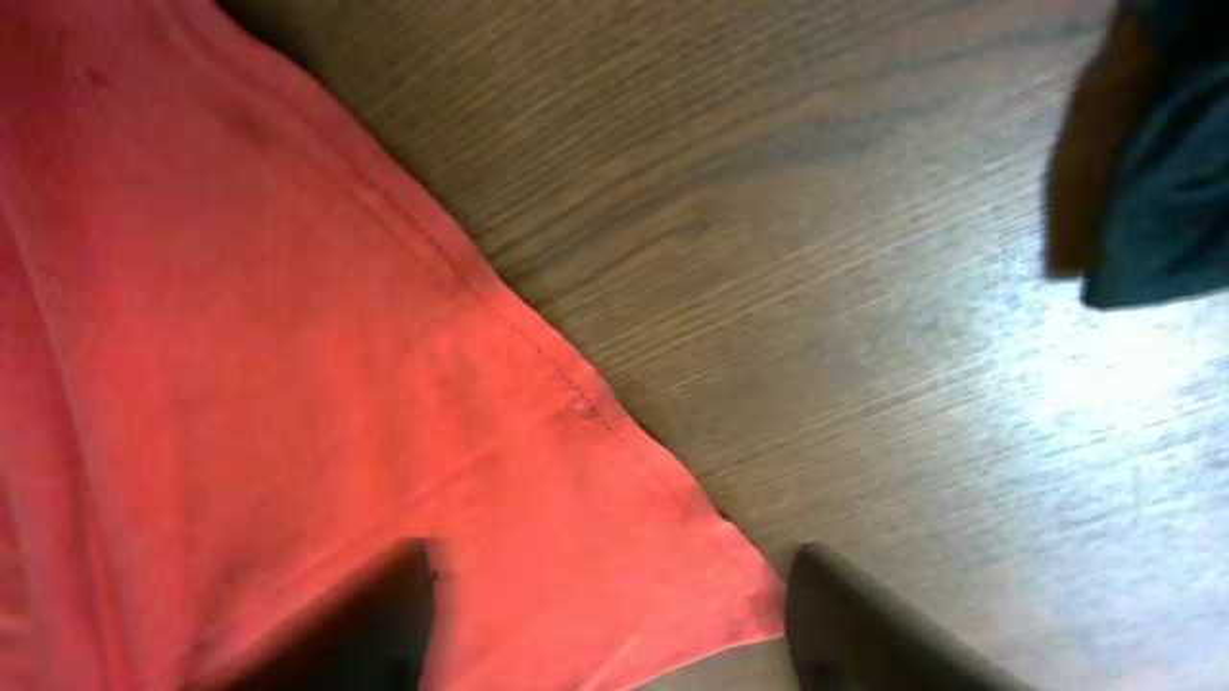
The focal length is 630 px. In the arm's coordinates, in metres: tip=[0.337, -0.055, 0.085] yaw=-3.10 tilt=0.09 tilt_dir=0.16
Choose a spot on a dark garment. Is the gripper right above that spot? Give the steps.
Dark garment: at (1162, 248)
Where the gripper would land: (639, 324)
Error right in the picture ~ 0.126 m
Error up in the picture ~ 0.030 m
Picture right, in the arm's axes = (cos(yaw), sin(yaw)) = (cos(-3.10), sin(-3.10)) = (-0.999, -0.042)
Picture up, in the arm's axes = (-sin(yaw), cos(yaw)) = (0.042, -0.999)
Move = error right * picture right + error up * picture up = 0.126 * (-0.999, -0.042) + 0.030 * (0.042, -0.999) = (-0.125, -0.035) m
Goal = tip + move = (0.337, -0.055) + (-0.125, -0.035) = (0.212, -0.090) m
Length of the move = sqrt((-0.125)**2 + (-0.035)**2) = 0.130 m
Lined up (within 0.02 m)? 0.130 >= 0.02, so no
